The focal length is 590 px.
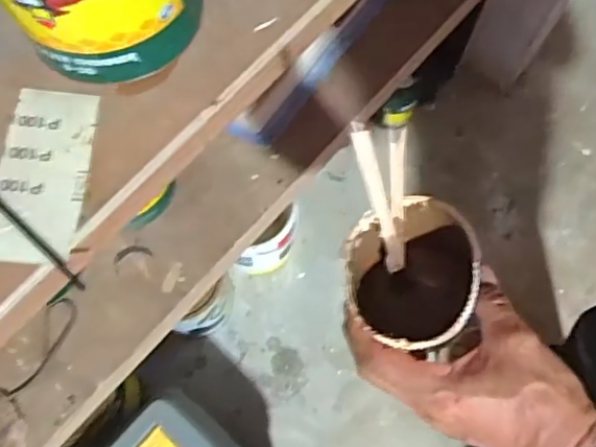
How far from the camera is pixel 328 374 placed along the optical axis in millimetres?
1178

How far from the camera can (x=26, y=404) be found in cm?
77.2

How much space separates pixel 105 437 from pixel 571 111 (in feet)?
3.876

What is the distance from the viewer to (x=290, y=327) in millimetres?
1206

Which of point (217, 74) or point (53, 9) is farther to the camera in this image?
point (217, 74)

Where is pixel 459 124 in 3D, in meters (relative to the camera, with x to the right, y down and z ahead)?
(0.363, -0.222, 1.333)

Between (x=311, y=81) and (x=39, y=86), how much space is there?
48.5cm

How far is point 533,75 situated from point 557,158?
0.200 meters

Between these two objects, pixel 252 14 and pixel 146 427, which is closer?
pixel 252 14

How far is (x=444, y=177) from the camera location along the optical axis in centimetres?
129.9

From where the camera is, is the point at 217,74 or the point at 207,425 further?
the point at 207,425

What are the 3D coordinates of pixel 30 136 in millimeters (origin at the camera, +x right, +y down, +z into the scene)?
(-227, -74, 501)

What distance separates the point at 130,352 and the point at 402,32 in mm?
672

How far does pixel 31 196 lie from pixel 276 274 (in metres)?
0.790

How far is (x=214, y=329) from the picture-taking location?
3.870 ft

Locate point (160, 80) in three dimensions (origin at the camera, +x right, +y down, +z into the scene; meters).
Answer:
(-0.119, -0.123, 0.512)

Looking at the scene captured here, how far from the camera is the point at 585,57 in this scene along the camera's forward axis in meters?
1.378

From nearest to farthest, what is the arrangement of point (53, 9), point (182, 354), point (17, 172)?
1. point (53, 9)
2. point (17, 172)
3. point (182, 354)

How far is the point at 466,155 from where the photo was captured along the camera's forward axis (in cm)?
131.5

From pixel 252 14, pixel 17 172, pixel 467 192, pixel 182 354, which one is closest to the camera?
pixel 17 172

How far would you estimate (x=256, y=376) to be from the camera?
116.5 centimetres

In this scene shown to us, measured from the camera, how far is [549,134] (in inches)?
52.56

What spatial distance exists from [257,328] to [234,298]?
7.8cm
